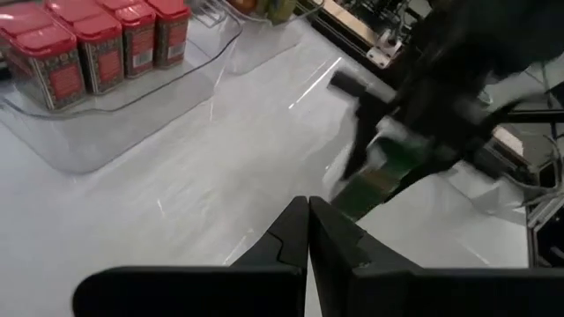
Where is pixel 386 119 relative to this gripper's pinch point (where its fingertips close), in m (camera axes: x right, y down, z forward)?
(0.085, -0.058, 0.154)

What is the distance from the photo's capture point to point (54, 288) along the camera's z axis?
0.237 m

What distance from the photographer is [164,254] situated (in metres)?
0.281

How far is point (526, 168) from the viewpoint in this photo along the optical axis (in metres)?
0.599

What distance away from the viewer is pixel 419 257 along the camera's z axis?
1.306 feet

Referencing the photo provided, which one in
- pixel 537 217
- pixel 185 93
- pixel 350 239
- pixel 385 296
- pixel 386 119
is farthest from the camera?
pixel 537 217

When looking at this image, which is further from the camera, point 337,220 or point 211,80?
point 211,80

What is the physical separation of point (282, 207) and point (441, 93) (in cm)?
21.7

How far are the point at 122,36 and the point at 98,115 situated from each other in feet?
0.315

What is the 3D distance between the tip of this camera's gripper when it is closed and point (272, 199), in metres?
0.255

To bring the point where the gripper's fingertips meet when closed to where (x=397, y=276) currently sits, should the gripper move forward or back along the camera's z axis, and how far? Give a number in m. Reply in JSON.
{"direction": "back", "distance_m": 0.068}

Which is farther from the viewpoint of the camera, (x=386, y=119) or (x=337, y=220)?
(x=386, y=119)

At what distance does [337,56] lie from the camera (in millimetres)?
602

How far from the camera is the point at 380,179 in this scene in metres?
0.269

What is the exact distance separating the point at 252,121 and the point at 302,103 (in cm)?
10.7

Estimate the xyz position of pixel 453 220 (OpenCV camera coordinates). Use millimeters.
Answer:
(278, 98, 465)

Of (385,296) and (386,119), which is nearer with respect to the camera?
(385,296)

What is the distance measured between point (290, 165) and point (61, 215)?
261mm

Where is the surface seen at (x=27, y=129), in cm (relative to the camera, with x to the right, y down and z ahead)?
(-26.9, -3.4, 29.7)

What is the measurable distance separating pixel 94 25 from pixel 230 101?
18.4 cm

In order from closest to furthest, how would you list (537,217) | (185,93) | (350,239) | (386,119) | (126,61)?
(350,239) → (386,119) → (126,61) → (185,93) → (537,217)

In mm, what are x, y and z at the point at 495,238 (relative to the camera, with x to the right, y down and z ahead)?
(360, 131, 479)

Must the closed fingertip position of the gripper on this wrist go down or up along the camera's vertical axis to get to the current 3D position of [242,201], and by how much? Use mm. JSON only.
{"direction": "down", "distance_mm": 29}

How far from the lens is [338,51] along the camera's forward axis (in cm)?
61.6

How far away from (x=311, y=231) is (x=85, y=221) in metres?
0.274

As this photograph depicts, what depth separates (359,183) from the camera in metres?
0.283

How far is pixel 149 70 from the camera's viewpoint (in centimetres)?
39.1
